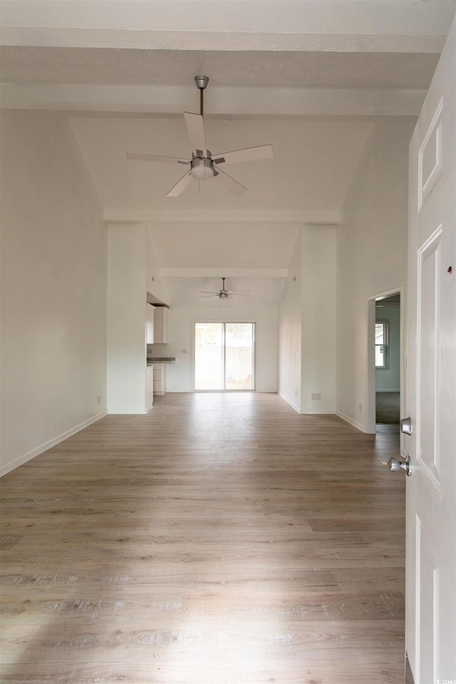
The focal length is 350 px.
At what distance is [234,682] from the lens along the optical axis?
1250 millimetres

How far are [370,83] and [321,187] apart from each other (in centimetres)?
341

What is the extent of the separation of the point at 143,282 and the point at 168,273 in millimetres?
1829

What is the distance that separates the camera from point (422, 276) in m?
1.03

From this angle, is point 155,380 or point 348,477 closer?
point 348,477

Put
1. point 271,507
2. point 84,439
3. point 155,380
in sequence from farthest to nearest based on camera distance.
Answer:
point 155,380 → point 84,439 → point 271,507

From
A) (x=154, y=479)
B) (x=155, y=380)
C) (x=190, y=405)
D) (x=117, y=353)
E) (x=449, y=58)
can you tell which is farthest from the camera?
(x=155, y=380)

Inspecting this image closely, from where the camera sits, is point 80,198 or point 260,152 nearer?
point 260,152

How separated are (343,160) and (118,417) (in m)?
5.23

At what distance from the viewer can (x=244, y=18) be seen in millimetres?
1566

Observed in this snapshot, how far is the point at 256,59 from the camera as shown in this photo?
1979mm

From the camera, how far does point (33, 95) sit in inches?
94.3

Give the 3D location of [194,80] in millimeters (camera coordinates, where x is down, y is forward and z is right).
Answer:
(-1641, 2219, -208)

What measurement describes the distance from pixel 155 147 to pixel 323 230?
10.2 feet

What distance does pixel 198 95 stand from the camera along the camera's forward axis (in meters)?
2.39

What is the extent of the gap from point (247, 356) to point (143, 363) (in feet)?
13.9

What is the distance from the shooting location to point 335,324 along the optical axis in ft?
20.3

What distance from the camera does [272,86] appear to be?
2.37m

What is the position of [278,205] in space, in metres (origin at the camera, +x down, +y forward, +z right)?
(-2.17, 5.61, 0.81)

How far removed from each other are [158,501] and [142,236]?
15.2 ft

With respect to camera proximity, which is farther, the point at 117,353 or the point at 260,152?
the point at 117,353

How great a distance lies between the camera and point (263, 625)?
1.50 m

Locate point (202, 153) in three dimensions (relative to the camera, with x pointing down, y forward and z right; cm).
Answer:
(-155, 291, -21)
